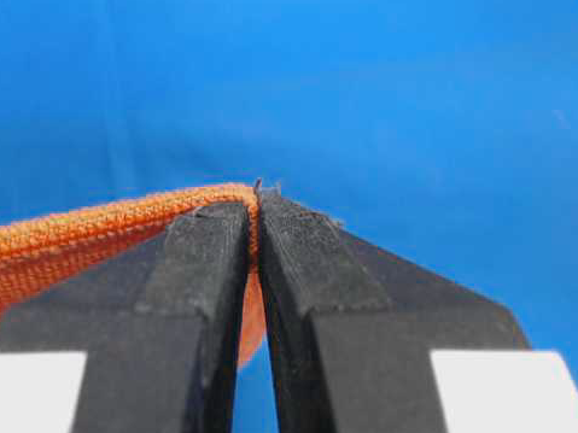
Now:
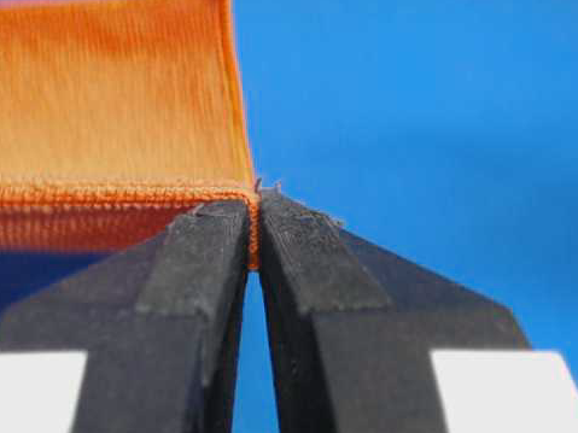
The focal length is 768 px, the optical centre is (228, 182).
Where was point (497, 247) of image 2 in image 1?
out of view
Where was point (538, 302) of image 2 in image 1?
out of view
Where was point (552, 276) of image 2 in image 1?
out of view
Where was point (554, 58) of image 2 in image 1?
[538, 334]
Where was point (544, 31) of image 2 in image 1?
[527, 309]
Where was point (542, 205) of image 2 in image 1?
out of view
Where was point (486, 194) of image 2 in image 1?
out of view
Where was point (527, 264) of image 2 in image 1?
out of view
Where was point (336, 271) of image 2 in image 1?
on the gripper
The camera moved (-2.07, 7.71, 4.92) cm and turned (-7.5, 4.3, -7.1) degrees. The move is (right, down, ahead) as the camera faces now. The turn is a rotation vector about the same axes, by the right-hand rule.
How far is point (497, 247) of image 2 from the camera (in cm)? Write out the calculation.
In image 1: out of view, so can't triangulate
Depth ≈ 24.1 cm
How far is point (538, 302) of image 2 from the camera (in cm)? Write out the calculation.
In image 1: out of view, so can't triangulate
Depth ≈ 23.6 cm
